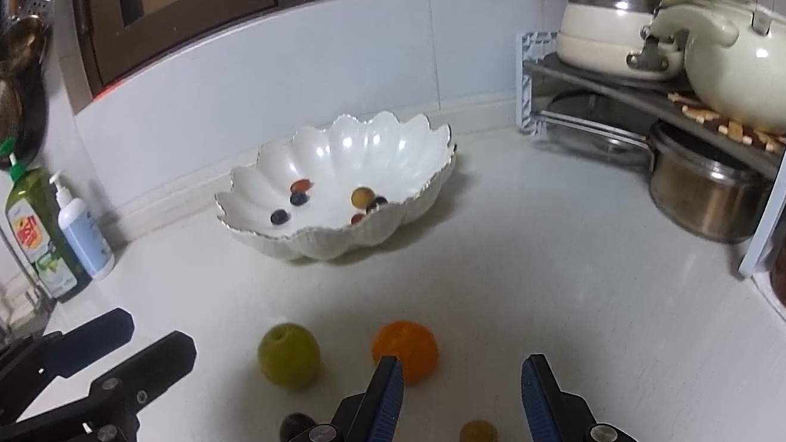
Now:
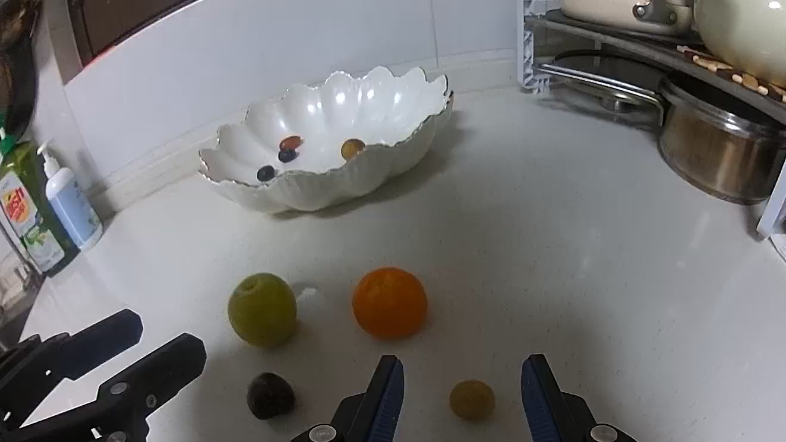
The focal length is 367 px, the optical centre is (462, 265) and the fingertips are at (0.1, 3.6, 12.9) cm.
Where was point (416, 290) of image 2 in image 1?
[429, 341]
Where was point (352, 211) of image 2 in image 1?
[363, 259]
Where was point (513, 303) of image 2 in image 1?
[513, 348]
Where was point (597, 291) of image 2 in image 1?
[592, 327]
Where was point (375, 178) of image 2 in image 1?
[387, 230]
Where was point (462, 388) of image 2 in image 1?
[470, 427]
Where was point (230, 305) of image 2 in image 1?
[260, 351]
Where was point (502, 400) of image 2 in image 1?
[505, 437]
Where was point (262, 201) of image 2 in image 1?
[281, 251]
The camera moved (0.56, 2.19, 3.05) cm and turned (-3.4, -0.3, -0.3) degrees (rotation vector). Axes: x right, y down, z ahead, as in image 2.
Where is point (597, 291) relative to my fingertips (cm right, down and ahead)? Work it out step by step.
Same point in image 1: (592, 327)
Lens distortion: too large to triangulate
Depth by eye ≈ 23.9 cm
Right of the camera ≈ 9.3 cm
Down from the camera ≈ 1.8 cm
From the fingertips = (right, down, depth) - fingertips = (9.3, 1.8, 23.9) - (0.1, 3.6, 12.9) = (9.2, -1.8, 11.0) cm
Would the fingertips close on that exact spot? no
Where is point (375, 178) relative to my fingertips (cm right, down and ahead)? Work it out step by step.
Same point in image 1: (387, 230)
Lens distortion: too large to triangulate
Depth by eye ≈ 28.9 cm
Right of the camera ≈ -7.1 cm
Down from the camera ≈ -7.2 cm
From the fingertips = (right, down, depth) - fingertips = (-7.1, -7.2, 28.9) - (0.1, 3.6, 12.9) = (-7.2, -10.8, 16.0) cm
Would the fingertips close on that exact spot? no
